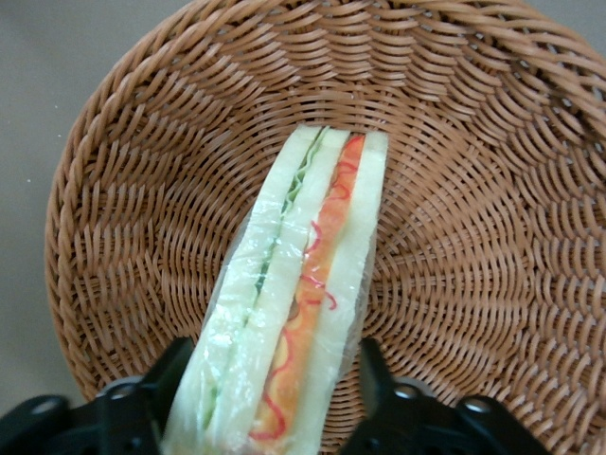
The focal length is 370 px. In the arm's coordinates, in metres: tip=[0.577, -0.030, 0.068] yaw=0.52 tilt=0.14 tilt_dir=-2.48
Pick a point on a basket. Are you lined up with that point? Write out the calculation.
Basket: at (142, 238)
Where the gripper would land: (278, 350)
Gap right in the picture ≈ -0.091 m
Gap up in the picture ≈ 0.040 m
Picture right, in the arm's axes = (cos(yaw), sin(yaw)) = (cos(0.52), sin(0.52)) = (0.868, 0.497)
Picture up, in the arm's axes = (-sin(yaw), cos(yaw)) = (-0.497, 0.868)
Move = gap right × picture right + gap up × picture up = -0.091 × (0.868, 0.497) + 0.040 × (-0.497, 0.868) = (-0.099, -0.011) m
New position = tip + move = (0.577, -0.030) + (-0.099, -0.011) = (0.478, -0.041) m
Length of the move = √((-0.099)² + (-0.011)²) = 0.100 m
Lined up (within 0.02 m)? 0.100 ≥ 0.02, so no
